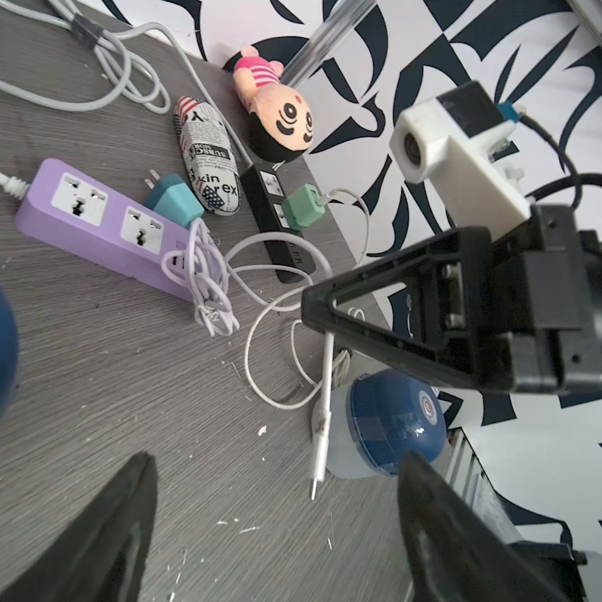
Does the purple power strip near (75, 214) lie on the left-hand or right-hand side of the gripper?
Left for the purple power strip.
If the hand keeps moving straight where it points, how far until the fingertips are level with the purple power strip? Give it in millimeters.
186 mm in the pointing direction.
on the wrist cam picture how far up or down is the purple power strip from where the fingers aim
Give it in millimeters.
A correction of 8 mm up.
